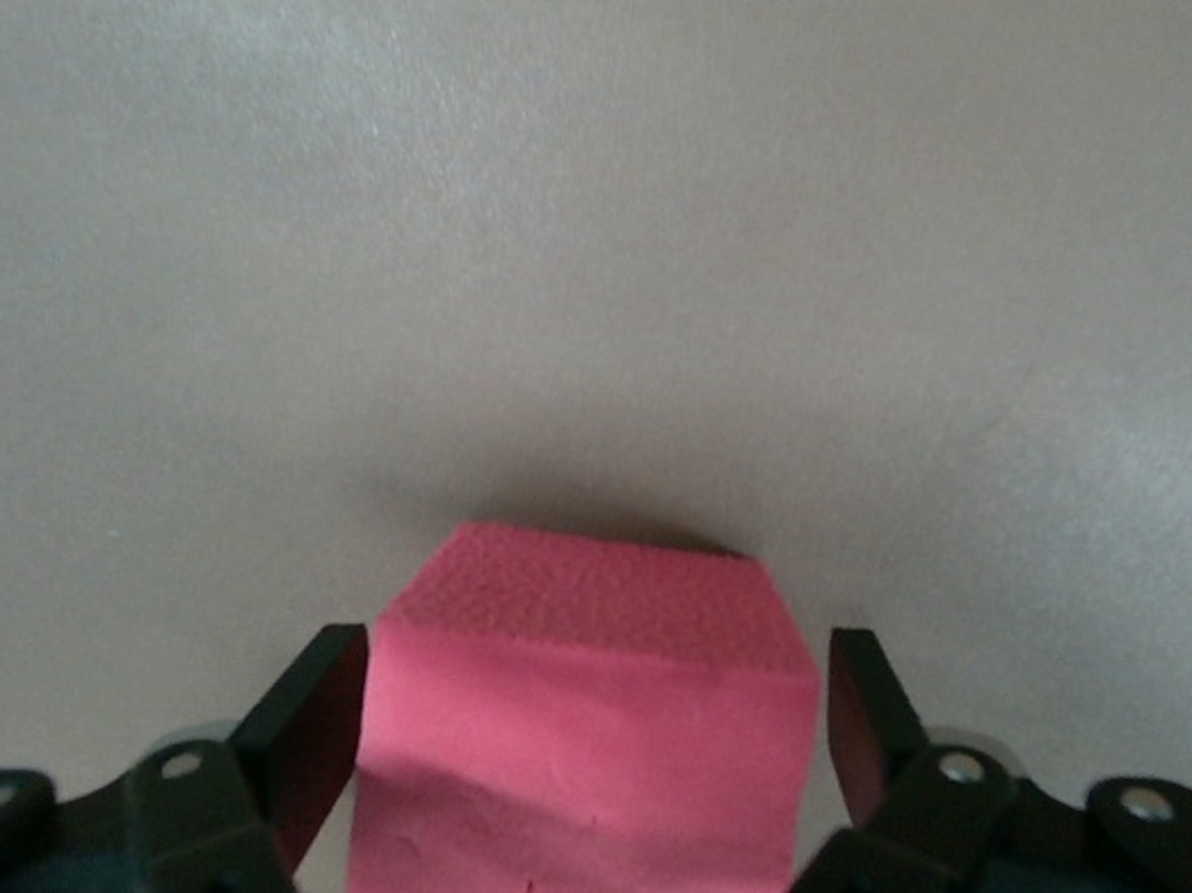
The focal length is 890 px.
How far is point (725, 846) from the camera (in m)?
0.123
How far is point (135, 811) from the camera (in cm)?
9.9
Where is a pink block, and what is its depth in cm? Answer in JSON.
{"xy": [588, 715], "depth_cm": 12.1}
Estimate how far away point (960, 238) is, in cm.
17.4
